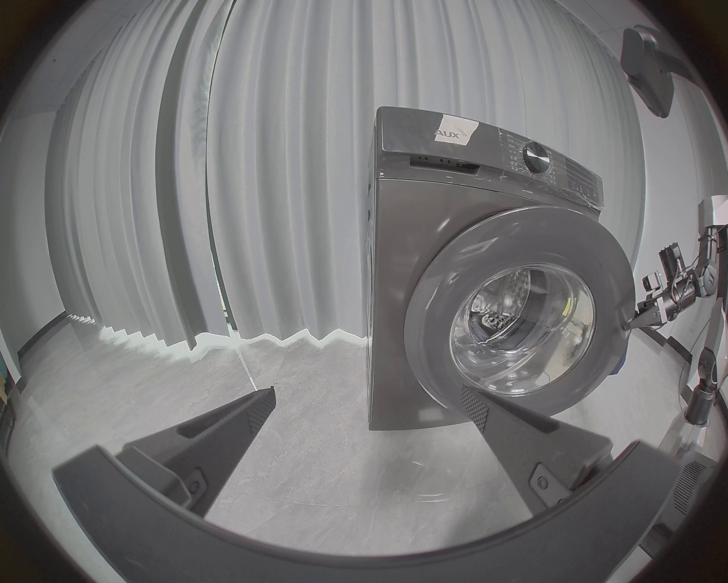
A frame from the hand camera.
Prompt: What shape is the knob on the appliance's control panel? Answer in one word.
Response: Round

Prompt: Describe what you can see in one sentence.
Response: A grey front-loading washing machine stands on a pale floor in front of long grey curtains, with my two gripper fingers in the foreground and part of another robotic arm at the right.

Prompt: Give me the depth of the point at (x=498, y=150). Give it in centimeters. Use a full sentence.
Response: Looking through the camera, the point at (x=498, y=150) is about 24.9 cm away.

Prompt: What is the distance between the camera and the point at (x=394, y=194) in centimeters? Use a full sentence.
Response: The distance between the lens and the point at (x=394, y=194) is 29.3 cm.

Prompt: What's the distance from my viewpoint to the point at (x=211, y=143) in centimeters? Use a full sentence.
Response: The distance between the lens and the point at (x=211, y=143) is 57.5 cm.

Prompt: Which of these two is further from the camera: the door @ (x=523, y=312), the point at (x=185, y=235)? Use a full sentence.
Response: Out of the door @ (x=523, y=312) and the point at (x=185, y=235), the one further from the camera is the point at (x=185, y=235).

